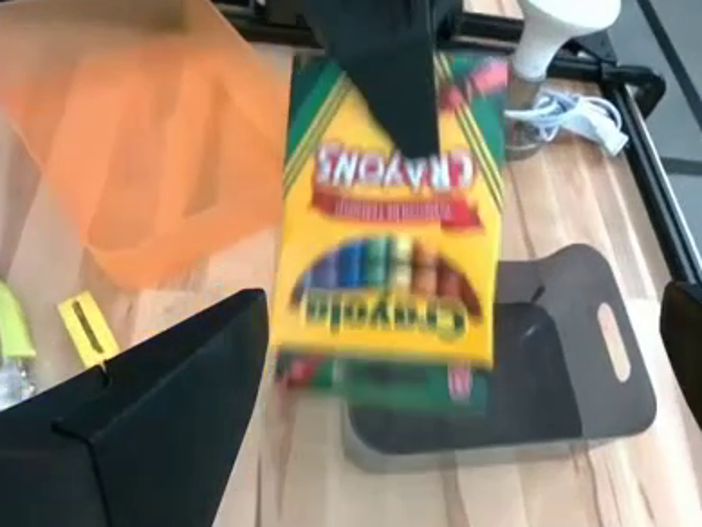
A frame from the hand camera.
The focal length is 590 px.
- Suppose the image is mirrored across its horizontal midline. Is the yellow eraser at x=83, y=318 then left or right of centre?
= left
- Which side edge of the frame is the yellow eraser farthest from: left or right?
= right
